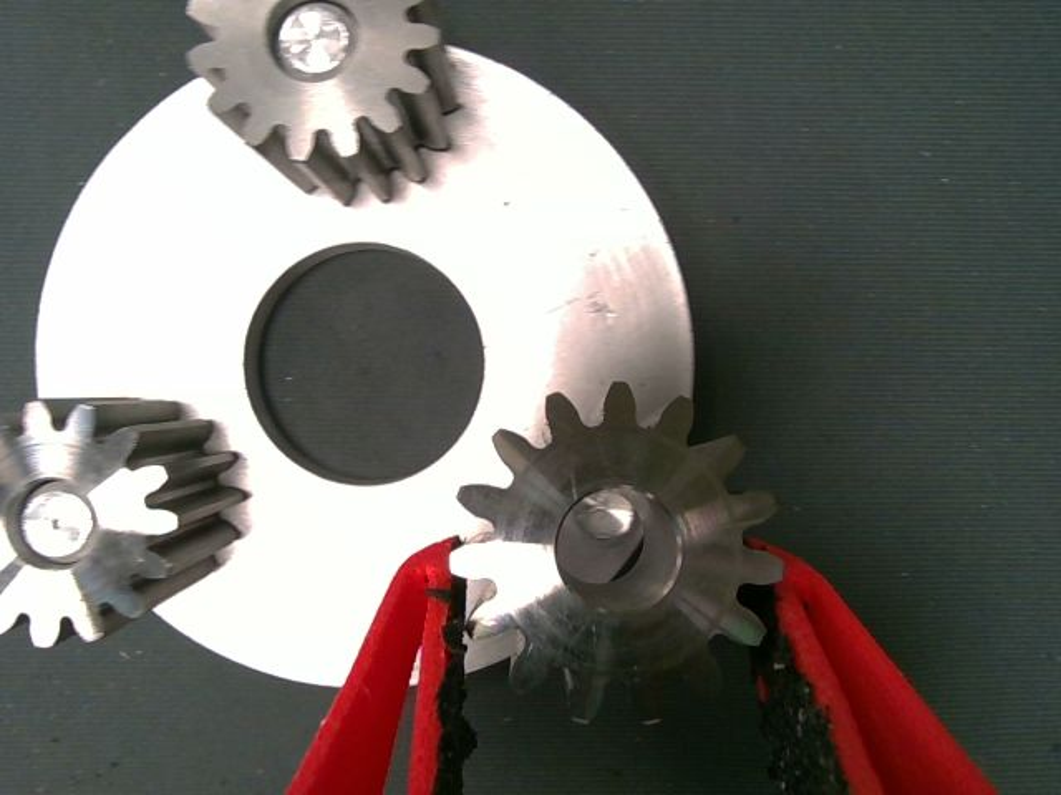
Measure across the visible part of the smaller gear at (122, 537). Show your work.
Physical size ≈ 4.0 cm
Edges: (122, 399), (122, 623)
Apparent size = 623 - 399 = 224 px
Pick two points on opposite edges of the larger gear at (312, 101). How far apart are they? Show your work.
Physical size ≈ 4.5 cm
Edges: (211, 101), (455, 101)
Apparent size = 455 - 211 = 244 px
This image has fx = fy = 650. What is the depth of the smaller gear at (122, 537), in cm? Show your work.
Depth = focal length * physical size / apparent size = 650 * 4.0 / 224 = 11.6 cm
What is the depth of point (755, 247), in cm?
14.4
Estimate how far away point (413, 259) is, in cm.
14.1
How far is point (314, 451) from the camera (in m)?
0.142
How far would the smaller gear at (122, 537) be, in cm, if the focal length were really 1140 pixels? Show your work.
Depth = focal length * physical size / apparent size = 1140 * 4.0 / 224 = 20.4 cm
